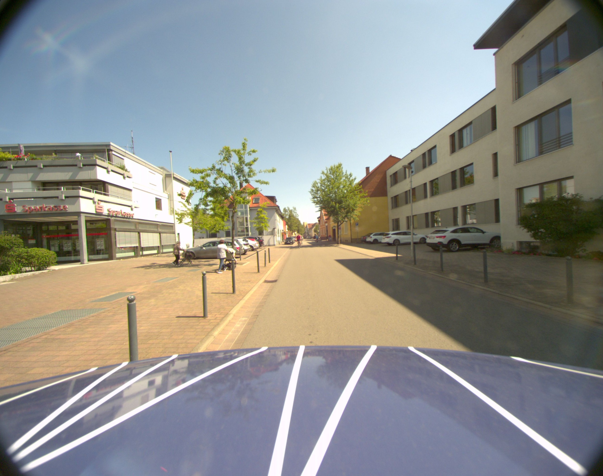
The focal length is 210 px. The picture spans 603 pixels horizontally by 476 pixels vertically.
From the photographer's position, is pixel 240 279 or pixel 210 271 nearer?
pixel 240 279

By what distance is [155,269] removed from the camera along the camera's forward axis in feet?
39.7

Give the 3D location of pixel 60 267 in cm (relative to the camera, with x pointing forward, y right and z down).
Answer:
(1419, -1625, 180)

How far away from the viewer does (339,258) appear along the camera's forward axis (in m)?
14.4

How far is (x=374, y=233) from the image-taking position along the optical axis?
87.8ft

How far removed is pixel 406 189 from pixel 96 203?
3066 cm

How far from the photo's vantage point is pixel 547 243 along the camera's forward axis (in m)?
8.83

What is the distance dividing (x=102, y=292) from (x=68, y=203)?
11.6 m

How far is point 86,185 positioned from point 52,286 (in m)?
14.1

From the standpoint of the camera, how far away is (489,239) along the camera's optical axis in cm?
1304

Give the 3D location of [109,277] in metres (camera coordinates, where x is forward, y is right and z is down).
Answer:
(10.08, -9.18, 1.75)

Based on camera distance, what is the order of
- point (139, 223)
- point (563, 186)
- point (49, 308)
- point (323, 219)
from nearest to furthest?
point (49, 308)
point (563, 186)
point (139, 223)
point (323, 219)

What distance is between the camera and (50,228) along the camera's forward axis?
54.6ft

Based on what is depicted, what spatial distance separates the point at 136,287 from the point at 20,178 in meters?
17.3

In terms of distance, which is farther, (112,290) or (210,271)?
(210,271)

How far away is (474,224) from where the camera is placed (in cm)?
1737

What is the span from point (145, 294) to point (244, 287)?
2.96 metres

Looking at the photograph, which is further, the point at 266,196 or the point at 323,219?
the point at 323,219

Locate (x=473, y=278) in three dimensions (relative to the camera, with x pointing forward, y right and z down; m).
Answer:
(6.97, 5.63, 1.25)

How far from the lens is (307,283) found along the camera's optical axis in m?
7.56

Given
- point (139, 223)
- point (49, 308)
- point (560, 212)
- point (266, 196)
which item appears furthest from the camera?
point (266, 196)

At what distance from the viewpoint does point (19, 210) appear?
13.6 metres

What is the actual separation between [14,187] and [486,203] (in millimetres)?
34777
